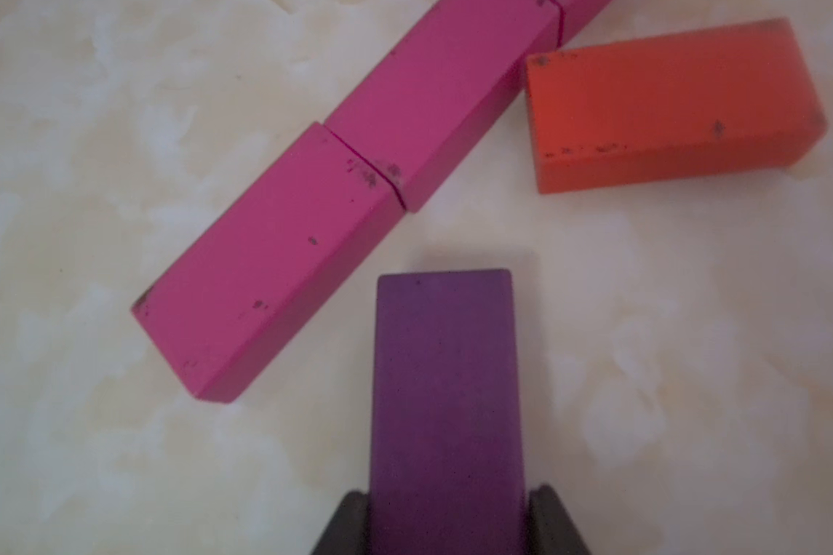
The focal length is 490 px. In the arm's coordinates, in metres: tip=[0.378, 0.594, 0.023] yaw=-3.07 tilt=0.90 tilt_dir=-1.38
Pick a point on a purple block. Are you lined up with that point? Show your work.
Purple block: pixel (444, 378)
Where the gripper would land if lowered vertically: (444, 519)
Gap right in the image ~ 0.001 m
Gap up in the image ~ 0.023 m
Image right, in the arm's axes = (cos(yaw), sin(yaw)) = (cos(-3.07), sin(-3.07)) = (-0.997, -0.072)
Image up, in the arm's axes = (-sin(yaw), cos(yaw)) = (0.072, -0.997)
Move = gap right * image right + gap up * image up = 0.001 * (-0.997, -0.072) + 0.023 * (0.072, -0.997) = (0.001, -0.023) m
New position = tip + move = (0.378, 0.594) + (0.001, -0.023) = (0.379, 0.571) m
Distance to move = sqrt(0.001**2 + (-0.023)**2) = 0.023 m
Lined up (within 0.02 m)? 0.023 >= 0.02, so no
